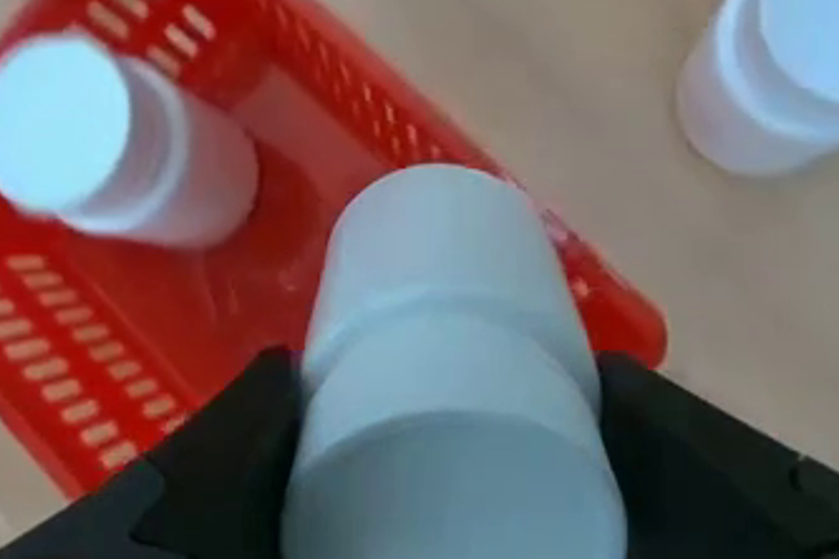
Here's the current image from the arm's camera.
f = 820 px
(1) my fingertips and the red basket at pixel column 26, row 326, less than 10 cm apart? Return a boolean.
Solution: false
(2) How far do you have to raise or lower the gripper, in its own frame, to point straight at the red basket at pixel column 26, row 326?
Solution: down by 3.2 cm
